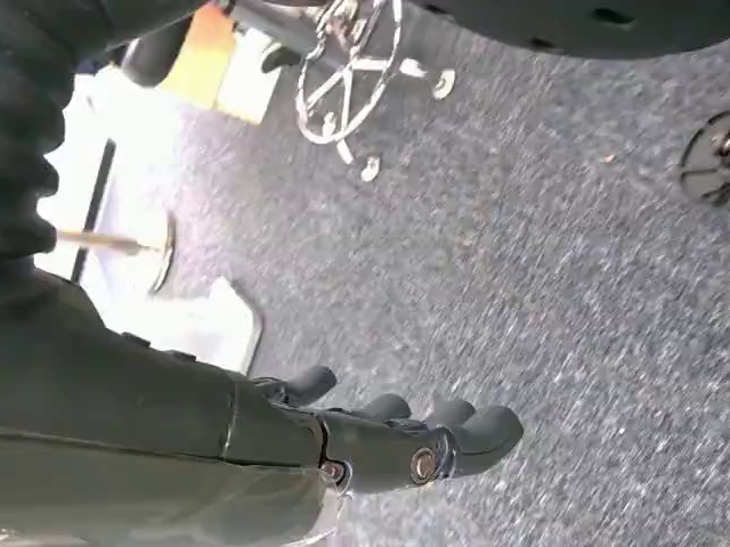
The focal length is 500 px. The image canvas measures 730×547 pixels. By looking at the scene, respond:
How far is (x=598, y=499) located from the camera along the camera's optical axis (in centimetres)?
55.0

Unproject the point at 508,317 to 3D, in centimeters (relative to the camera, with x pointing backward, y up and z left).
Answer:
(-66.6, -6.0, -19.6)

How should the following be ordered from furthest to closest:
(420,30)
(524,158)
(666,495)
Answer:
1. (420,30)
2. (524,158)
3. (666,495)

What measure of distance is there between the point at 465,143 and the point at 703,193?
1.123 ft

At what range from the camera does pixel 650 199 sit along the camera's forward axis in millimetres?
545

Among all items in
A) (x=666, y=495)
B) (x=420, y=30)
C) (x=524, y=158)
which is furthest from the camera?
(x=420, y=30)

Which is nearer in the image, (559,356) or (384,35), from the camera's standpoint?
(559,356)

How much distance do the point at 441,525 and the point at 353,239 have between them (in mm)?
500

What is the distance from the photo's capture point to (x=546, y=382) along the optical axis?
615 millimetres

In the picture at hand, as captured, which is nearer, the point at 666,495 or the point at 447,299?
the point at 666,495

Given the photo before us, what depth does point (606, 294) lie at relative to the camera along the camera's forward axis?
1.873 ft

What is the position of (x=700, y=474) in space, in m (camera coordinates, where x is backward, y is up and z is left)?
(-0.480, -0.206, -0.343)

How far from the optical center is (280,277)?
1087mm

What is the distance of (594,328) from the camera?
0.58 metres

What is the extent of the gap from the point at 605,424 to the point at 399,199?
471 millimetres

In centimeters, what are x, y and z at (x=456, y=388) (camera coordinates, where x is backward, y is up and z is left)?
(-71.6, -16.8, -13.5)

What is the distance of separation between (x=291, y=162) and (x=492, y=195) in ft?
1.79

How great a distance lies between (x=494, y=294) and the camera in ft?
2.25

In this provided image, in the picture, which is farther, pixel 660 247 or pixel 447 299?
pixel 447 299

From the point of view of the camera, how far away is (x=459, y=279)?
0.73 m

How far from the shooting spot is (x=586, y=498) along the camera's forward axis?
22.06 inches

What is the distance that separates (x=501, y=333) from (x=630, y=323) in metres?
0.17

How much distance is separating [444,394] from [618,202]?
361 mm
